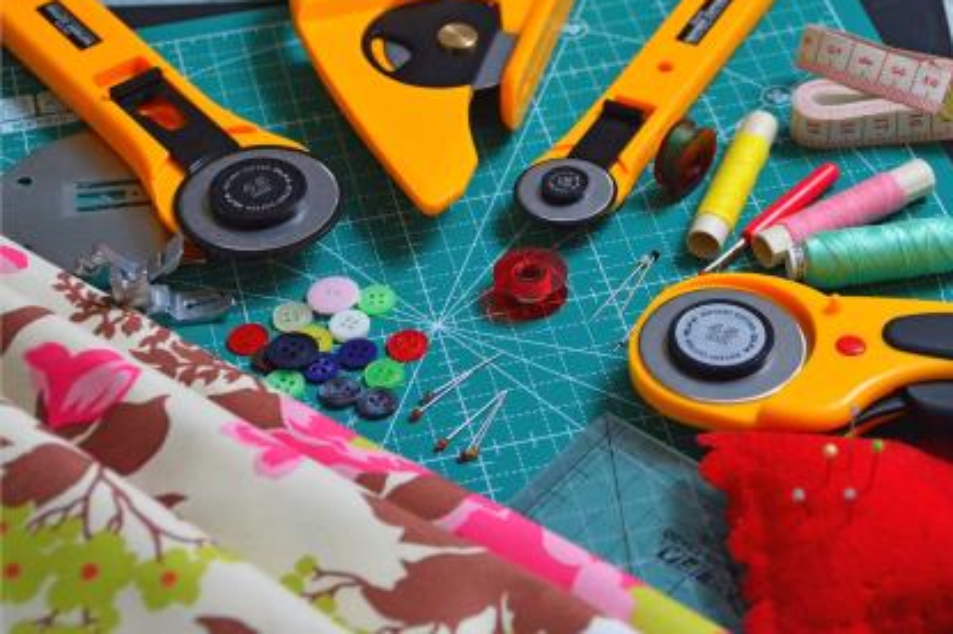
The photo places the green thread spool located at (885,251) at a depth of 72.1 cm.
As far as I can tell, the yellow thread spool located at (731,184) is 75.4 cm from the camera.
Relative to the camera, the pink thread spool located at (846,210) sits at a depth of 74.3 cm.
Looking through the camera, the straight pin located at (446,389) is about 71.1 cm away.
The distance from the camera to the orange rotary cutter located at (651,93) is 77.6 cm.
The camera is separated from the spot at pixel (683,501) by 67.5 cm.
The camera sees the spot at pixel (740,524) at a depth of 65.1 cm.
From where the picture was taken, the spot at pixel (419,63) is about 77.8 cm away.
